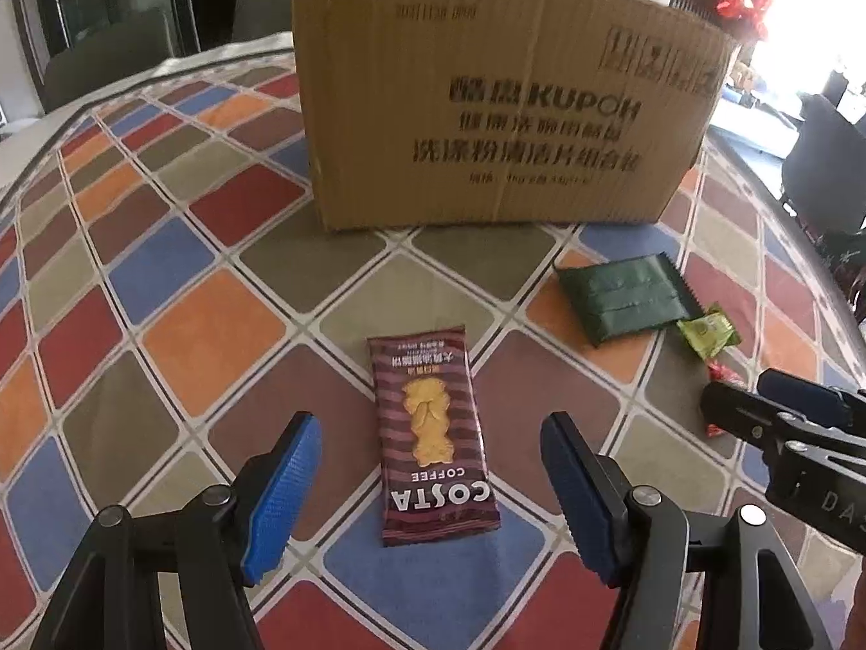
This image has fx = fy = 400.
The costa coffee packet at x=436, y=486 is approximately 4.0 centimeters in width.
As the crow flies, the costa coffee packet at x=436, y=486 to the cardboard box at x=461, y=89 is 16.6 centimeters.
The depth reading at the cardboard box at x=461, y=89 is 15.4 centimeters.
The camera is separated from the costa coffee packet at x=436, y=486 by 14.1 centimeters.
